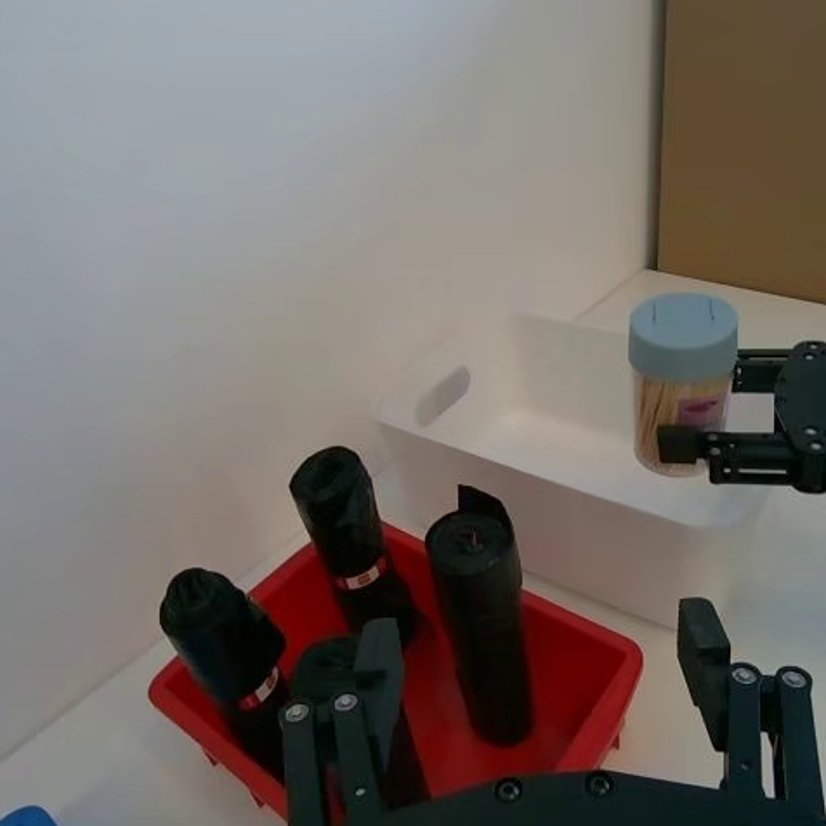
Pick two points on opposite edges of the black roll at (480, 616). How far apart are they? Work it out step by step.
Real size ≈ 3.9 cm
Edge pixels: (447, 624), (521, 607)
Size in the image = sqrt((521 - 447)^2 + (624 - 607)^2) = 76 px
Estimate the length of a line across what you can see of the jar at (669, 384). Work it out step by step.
Real size ≈ 4.3 cm
Edge pixels: (634, 384), (729, 384)
Size in the image = 729 - 634 = 95 px
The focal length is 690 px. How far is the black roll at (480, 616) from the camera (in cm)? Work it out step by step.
Distance from the camera = focal length * real size / size in the image = 690 * 3.9 / 76 = 35.4 cm
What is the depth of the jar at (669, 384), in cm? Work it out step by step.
Distance from the camera = focal length * real size / size in the image = 690 * 4.3 / 95 = 31.2 cm
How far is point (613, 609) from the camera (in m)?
0.492
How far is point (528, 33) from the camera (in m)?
0.648
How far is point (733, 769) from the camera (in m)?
0.144
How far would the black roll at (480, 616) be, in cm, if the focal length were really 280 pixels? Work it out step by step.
Distance from the camera = focal length * real size / size in the image = 280 * 3.9 / 76 = 14.4 cm
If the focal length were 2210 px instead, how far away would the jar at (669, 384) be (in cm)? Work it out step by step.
Distance from the camera = focal length * real size / size in the image = 2210 * 4.3 / 95 = 100.0 cm
